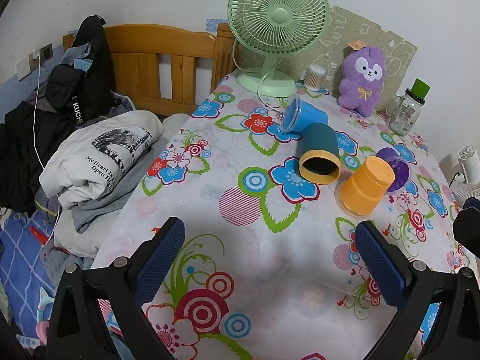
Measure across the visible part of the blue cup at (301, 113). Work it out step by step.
True size ≈ 9.3 cm
Endpoints: (282, 113), (326, 113)
Apparent size = 326 − 282 = 44 px
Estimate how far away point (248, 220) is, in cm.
25.5
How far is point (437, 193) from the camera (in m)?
0.389
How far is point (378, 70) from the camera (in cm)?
50.7
